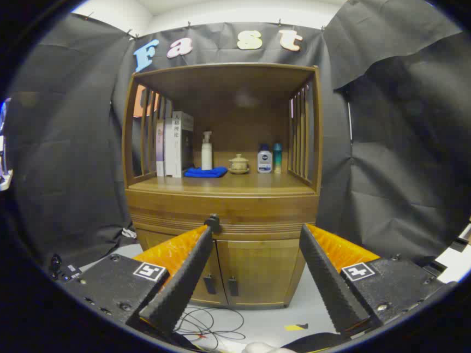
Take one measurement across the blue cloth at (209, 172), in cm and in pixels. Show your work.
Actual span: about 15.6 cm
Edges: (185, 172), (226, 172)
Span in pixels = 226 - 185 = 41 px
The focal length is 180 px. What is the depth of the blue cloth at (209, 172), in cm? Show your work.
Distance from the camera = focal length * actual span / span in pixels = 180 * 15.6 / 41 = 68.5 cm
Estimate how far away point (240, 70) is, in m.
0.435
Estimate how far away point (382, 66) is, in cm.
64.2
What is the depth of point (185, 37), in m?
1.010
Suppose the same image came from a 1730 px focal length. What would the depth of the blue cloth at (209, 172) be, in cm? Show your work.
Distance from the camera = focal length * actual span / span in pixels = 1730 * 15.6 / 41 = 658.2 cm
